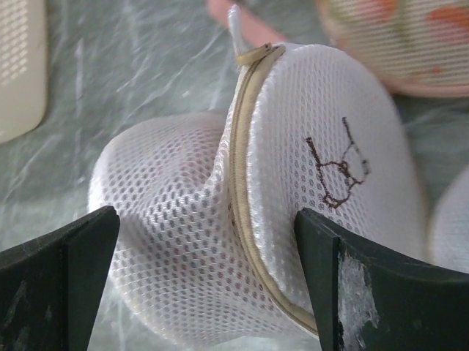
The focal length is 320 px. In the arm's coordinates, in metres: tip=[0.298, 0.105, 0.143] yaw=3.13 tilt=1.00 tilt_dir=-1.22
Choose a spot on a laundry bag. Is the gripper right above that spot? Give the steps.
Laundry bag: pixel (207, 177)
Spot straight below the gripper: (206, 213)
Error right in the image ≈ 0.003 m
Error up in the image ≈ 0.016 m
Image right, in the arm's axes = (cos(yaw), sin(yaw)) = (cos(3.13), sin(3.13)) = (-1.000, 0.012)
Image up, in the arm's axes = (-sin(yaw), cos(yaw)) = (-0.012, -1.000)
Move = error right × image right + error up × image up = 0.003 × (-1.000, 0.012) + 0.016 × (-0.012, -1.000) = (-0.003, -0.016) m
New position = tip + move = (0.298, 0.105) + (-0.003, -0.016) = (0.295, 0.089) m
Distance to move = √((-0.003)² + (-0.016)²) = 0.016 m
Lined up (within 0.02 m)? 0.016 < 0.02, so yes
